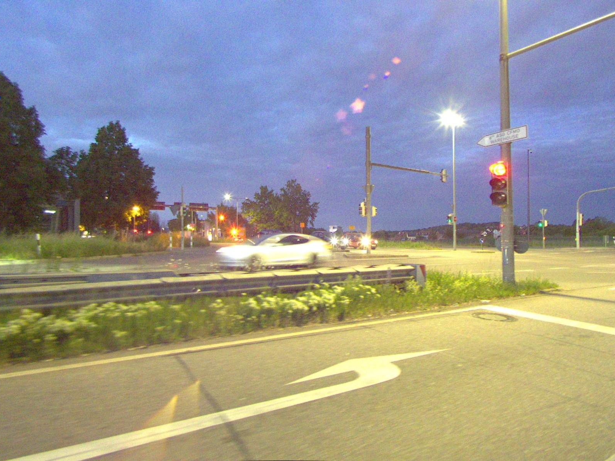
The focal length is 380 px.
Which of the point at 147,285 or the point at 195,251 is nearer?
the point at 147,285

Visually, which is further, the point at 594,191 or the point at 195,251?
the point at 594,191

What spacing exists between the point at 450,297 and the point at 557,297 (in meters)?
3.03

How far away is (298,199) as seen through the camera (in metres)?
69.5

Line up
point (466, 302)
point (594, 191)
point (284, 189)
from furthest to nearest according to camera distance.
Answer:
point (284, 189), point (594, 191), point (466, 302)

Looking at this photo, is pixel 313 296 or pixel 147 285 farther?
pixel 313 296

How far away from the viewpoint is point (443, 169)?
30.0 meters

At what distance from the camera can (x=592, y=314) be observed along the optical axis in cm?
750

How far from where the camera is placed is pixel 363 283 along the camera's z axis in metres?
7.57

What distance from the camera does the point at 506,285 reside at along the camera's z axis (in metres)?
10.0

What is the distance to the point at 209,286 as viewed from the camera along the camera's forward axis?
20.4 feet

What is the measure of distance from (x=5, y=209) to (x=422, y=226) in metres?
35.3

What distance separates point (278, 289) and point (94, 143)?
41.8 meters

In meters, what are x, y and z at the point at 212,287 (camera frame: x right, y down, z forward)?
(-1.59, 0.92, 6.23)

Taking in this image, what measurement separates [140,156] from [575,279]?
41.8 meters

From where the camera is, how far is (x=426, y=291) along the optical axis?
8.72 metres

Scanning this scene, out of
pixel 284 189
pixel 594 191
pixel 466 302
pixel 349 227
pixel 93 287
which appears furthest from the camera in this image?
pixel 284 189

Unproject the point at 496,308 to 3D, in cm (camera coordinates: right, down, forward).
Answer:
(381, 152, 786)

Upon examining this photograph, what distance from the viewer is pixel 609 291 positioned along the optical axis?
34.4ft

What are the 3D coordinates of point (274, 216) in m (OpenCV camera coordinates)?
(-6.98, -2.78, 79.42)

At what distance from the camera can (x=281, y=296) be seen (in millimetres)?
8278

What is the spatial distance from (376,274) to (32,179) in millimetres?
26011

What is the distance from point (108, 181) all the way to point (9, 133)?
1330 cm
